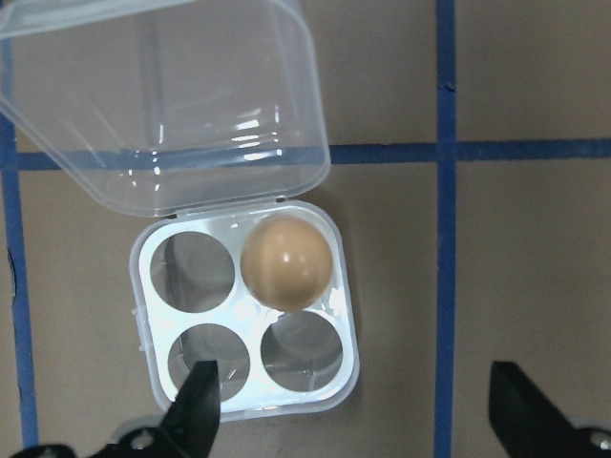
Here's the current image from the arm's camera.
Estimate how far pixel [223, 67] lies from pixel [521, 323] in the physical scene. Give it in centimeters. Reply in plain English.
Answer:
roughly 20.9cm
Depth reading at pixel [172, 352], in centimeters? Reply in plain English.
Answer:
Roughly 23.4cm.
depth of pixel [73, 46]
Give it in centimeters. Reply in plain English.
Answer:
Depth: 22.8cm.
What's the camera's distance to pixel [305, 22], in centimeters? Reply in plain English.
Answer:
22.6cm or so.
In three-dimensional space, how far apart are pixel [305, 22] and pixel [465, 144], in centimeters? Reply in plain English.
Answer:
Roughly 10.4cm.
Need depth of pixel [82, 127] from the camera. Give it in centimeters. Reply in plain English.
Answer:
I'd say 23.4cm.
